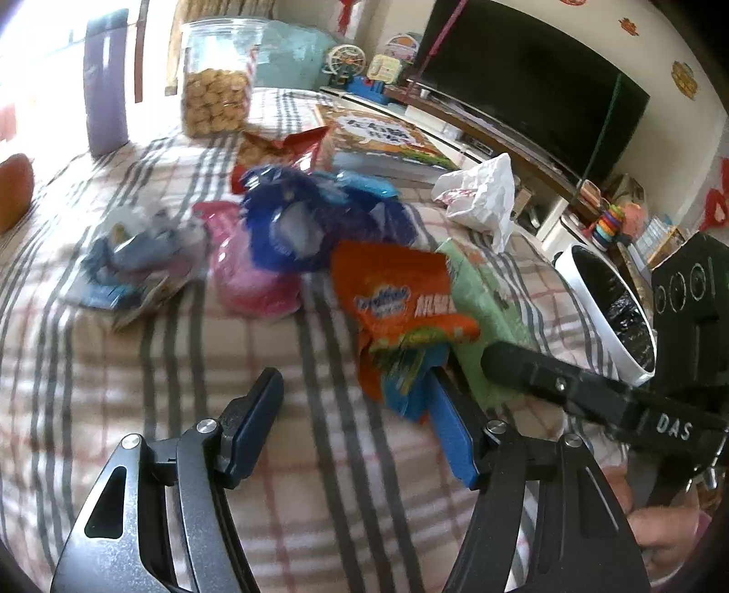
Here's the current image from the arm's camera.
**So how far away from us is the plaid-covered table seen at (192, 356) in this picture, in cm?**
11.1

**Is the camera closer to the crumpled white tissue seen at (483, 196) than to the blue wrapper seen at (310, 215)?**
no

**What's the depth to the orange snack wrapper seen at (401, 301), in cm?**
11.6

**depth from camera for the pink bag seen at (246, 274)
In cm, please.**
13.4

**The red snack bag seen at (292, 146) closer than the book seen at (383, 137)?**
yes

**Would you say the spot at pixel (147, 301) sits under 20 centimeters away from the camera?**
yes

